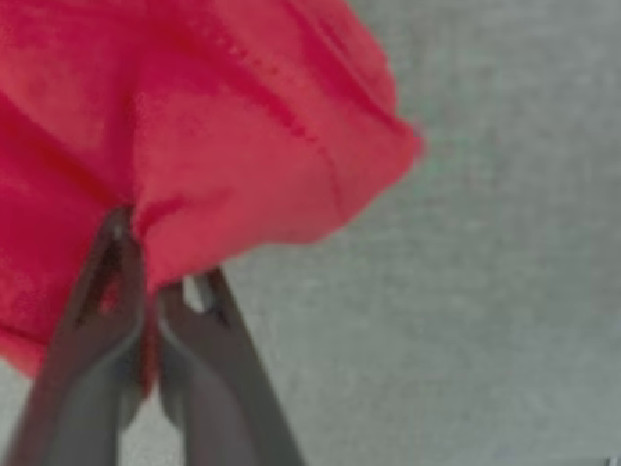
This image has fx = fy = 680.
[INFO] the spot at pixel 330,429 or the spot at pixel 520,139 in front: spot at pixel 520,139
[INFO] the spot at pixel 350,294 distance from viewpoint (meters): 0.150
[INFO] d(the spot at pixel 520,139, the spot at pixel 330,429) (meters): 0.081
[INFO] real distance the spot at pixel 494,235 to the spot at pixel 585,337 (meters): 0.035
